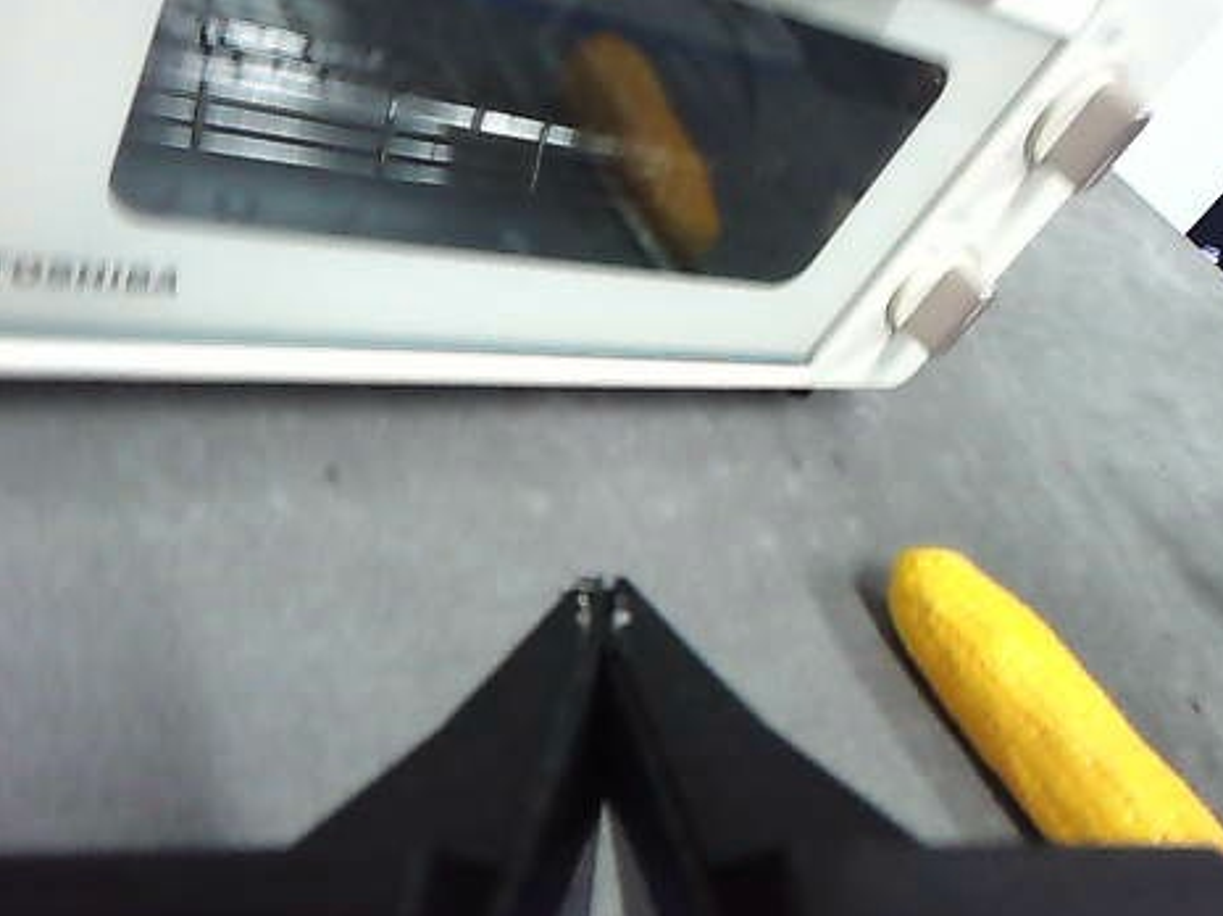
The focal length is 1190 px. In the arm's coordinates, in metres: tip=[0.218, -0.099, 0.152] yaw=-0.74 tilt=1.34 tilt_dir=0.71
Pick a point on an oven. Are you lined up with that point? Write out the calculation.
Oven: pixel (59, 219)
Spot straight below the gripper: below the picture
Offset right in the picture ≈ -0.091 m
Offset up in the picture ≈ 0.141 m
Picture right, in the arm's axes = (cos(yaw), sin(yaw)) = (cos(-0.74), sin(-0.74)) = (0.738, -0.674)
Picture up, in the arm's axes = (-sin(yaw), cos(yaw)) = (0.674, 0.738)
Move = offset right × picture right + offset up × picture up = -0.091 × (0.738, -0.674) + 0.141 × (0.674, 0.738) = (0.028, 0.165) m
New position = tip + move = (0.218, -0.099) + (0.028, 0.165) = (0.246, 0.066) m
Distance to move = √(0.028² + 0.165²) = 0.167 m
Lined up (within 0.02 m)? 0.167 ≥ 0.02, so no
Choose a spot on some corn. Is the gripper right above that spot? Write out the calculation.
Corn: pixel (1042, 706)
Spot straight below the gripper: below the picture
Offset right in the picture ≈ 0.209 m
Offset up in the picture ≈ 0.158 m
Picture right, in the arm's axes = (cos(yaw), sin(yaw)) = (cos(-0.74), sin(-0.74)) = (0.738, -0.674)
Picture up, in the arm's axes = (-sin(yaw), cos(yaw)) = (0.674, 0.738)
Move = offset right × picture right + offset up × picture up = 0.209 × (0.738, -0.674) + 0.158 × (0.674, 0.738) = (0.261, -0.024) m
New position = tip + move = (0.218, -0.099) + (0.261, -0.024) = (0.479, -0.123) m
Distance to move = √(0.261² + (-0.024)²) = 0.262 m
Lined up (within 0.02 m)? 0.262 ≥ 0.02, so no
